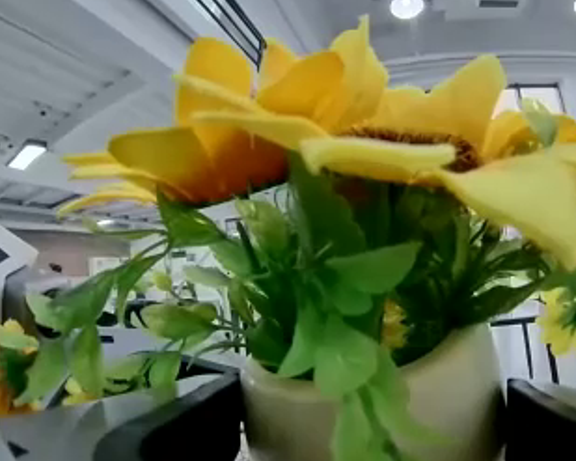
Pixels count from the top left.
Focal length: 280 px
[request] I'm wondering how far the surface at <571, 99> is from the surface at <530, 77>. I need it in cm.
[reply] 85.2cm
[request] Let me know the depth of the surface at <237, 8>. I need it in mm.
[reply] 2611mm
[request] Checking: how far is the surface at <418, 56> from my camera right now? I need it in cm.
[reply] 390.2cm
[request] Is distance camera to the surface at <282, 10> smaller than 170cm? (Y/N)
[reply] N
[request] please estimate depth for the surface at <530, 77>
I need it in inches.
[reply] 133.8in
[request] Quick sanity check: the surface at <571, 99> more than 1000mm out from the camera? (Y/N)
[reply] Y
